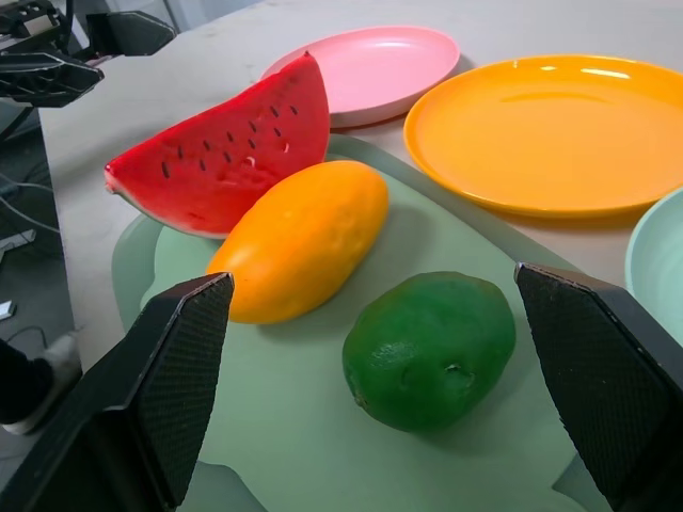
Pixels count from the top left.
Which is at less depth: the spot at x=159, y=386 or the spot at x=145, y=204? Reply in plain English.
The spot at x=159, y=386, I think.
Depth reading at the spot at x=435, y=88? Reply in plain English.
Depth: 0.33 metres.
Find the distance between the spot at x=225, y=205 and the camera. Reply in plain English.
Somewhere near 0.24 metres.
Tell me how far into the scene the spot at x=153, y=354 sits, measured from the camera. Reply in plain English.
The depth is 0.06 metres.
The spot at x=116, y=184 is how far from the camera? Reply in plain English.
Looks like 0.20 metres.
I need to know if the spot at x=376, y=131 is closer than 0.2 metres to the camera.
no
Straight-line distance, the spot at x=159, y=386 to the spot at x=145, y=204? Reply in plain English.
Around 0.17 metres.
